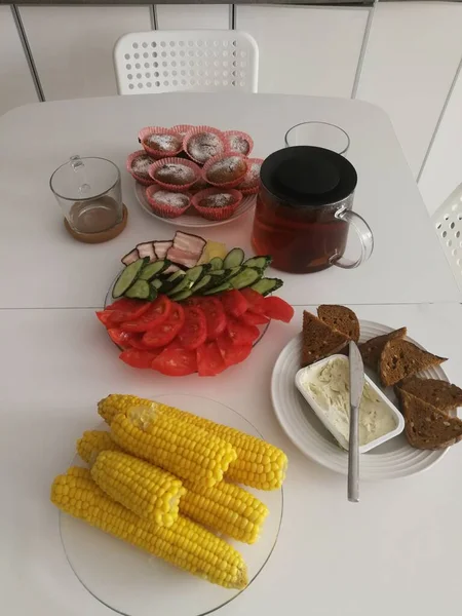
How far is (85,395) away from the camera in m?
0.90

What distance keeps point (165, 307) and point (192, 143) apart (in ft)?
1.70

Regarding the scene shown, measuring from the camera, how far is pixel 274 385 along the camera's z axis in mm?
882

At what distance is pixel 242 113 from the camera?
1.49m

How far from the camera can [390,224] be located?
3.96ft

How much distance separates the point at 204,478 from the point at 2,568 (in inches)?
12.0

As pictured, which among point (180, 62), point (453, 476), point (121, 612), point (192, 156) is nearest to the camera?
point (121, 612)

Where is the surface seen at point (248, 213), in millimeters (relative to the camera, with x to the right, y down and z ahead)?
(42, -221, 1212)

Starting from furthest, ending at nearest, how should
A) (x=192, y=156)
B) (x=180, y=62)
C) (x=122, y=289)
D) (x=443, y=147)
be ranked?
1. (x=443, y=147)
2. (x=180, y=62)
3. (x=192, y=156)
4. (x=122, y=289)

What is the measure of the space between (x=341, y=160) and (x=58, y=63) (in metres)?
1.48

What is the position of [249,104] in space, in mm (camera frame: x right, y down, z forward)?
(55, -595, 1522)

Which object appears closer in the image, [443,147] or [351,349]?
[351,349]

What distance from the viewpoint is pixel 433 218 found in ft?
5.16

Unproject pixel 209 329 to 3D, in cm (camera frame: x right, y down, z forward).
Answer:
(-4, 4, 93)

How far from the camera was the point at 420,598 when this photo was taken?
691mm

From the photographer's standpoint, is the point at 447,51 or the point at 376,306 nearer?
the point at 376,306

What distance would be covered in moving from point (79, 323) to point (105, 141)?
622 millimetres

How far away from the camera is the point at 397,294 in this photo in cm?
107

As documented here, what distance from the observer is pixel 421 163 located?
96.7 inches

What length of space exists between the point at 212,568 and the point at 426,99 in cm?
212

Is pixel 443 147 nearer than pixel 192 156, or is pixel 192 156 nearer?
pixel 192 156

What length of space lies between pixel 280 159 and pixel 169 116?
59 centimetres

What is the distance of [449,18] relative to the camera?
1950 mm
